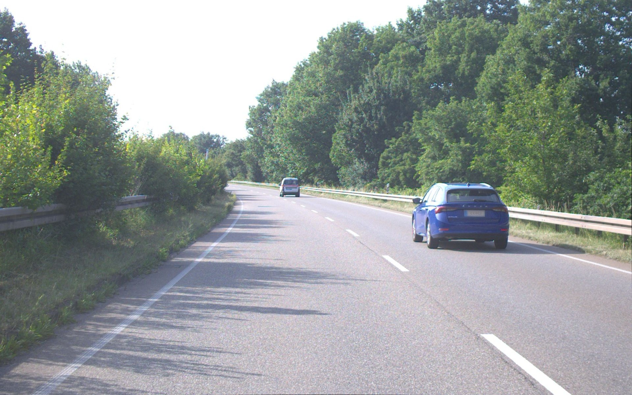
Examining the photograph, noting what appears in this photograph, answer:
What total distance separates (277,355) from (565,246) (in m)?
17.0

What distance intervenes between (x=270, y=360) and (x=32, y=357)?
206 centimetres

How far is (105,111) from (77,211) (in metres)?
1.92

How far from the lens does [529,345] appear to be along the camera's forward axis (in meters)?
10.4

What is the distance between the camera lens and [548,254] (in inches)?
909

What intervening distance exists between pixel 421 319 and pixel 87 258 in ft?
21.1

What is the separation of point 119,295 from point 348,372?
621cm

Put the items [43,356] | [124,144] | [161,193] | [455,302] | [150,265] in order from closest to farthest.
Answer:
[43,356]
[455,302]
[150,265]
[124,144]
[161,193]

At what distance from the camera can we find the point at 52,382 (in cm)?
848

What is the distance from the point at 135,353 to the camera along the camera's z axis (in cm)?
986

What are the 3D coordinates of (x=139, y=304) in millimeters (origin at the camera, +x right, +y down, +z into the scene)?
(-2109, 1332, 13659)

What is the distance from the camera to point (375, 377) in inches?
341

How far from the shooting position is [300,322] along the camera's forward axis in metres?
12.0

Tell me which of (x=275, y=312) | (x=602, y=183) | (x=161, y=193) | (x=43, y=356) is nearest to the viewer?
(x=43, y=356)

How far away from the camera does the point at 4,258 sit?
13740mm

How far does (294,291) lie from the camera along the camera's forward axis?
15331 millimetres

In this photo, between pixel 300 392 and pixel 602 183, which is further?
pixel 602 183

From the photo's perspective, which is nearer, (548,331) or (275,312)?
(548,331)

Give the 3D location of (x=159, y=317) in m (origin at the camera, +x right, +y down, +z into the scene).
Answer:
(-1.68, 1.35, 12.32)

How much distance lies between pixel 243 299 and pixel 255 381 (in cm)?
558

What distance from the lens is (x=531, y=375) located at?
29.1 ft

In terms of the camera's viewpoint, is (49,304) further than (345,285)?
No

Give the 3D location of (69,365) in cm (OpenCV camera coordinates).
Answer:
(-201, 141, 926)
